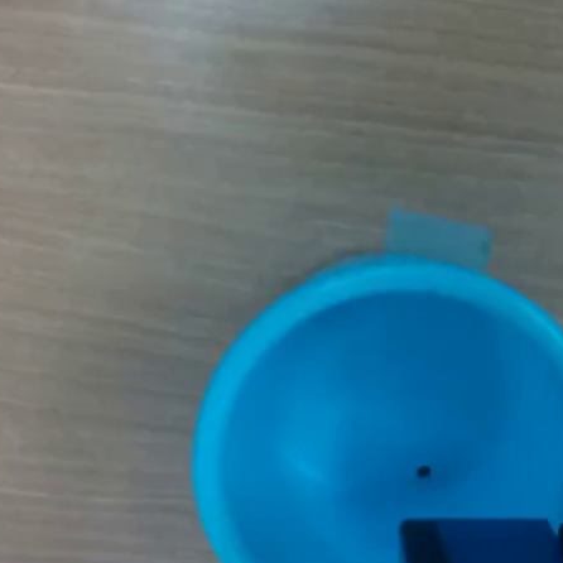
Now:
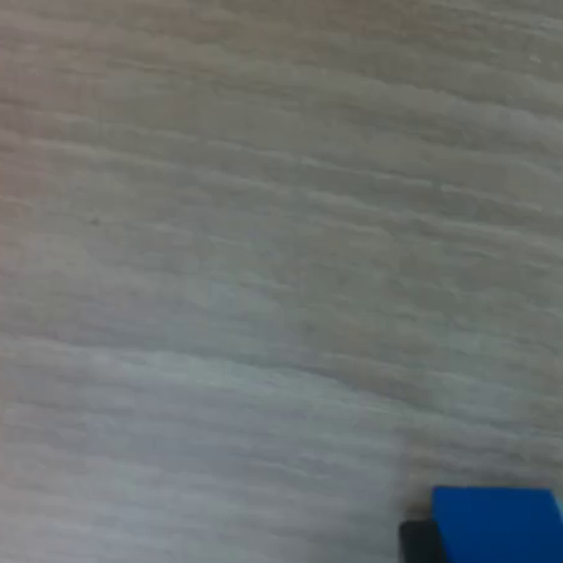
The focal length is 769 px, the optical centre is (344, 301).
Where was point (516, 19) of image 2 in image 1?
out of view
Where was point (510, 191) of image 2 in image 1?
out of view
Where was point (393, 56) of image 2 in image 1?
out of view
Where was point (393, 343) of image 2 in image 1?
out of view
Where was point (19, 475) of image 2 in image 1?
out of view
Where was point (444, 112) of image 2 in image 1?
out of view
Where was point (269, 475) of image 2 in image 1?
out of view
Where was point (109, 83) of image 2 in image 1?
out of view
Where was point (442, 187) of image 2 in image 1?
out of view
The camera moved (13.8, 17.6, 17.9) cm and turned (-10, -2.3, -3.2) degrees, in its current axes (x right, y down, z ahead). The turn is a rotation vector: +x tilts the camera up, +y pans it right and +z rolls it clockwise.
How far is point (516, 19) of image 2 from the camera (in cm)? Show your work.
Same point in image 1: out of view, so can't triangulate
Depth by eye: about 12.9 cm
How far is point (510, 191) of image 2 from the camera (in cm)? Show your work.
Same point in image 1: out of view, so can't triangulate
Depth by eye: about 14.0 cm
